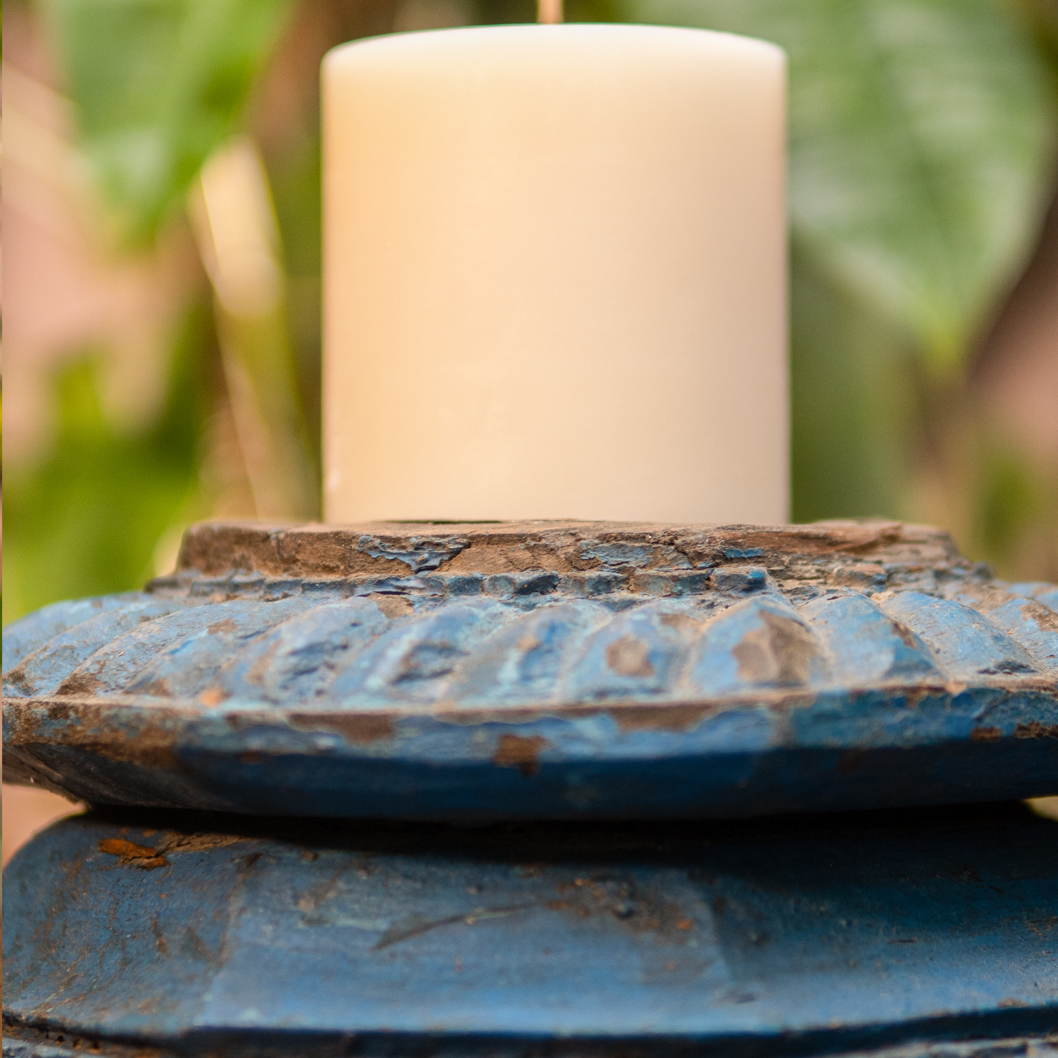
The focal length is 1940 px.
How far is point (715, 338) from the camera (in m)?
0.313
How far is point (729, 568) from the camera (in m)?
0.275
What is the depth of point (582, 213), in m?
0.304
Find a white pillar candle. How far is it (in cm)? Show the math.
Pixel: (555, 274)
Edges: (551, 28), (564, 515)
Apparent size = sqrt((564 - 551)**2 + (515 - 28)**2) = 487 px
Actual size ~ 7.7 cm
Distance = focal length * actual size / apparent size = 1940 * 7.7 / 487 = 30.7 cm
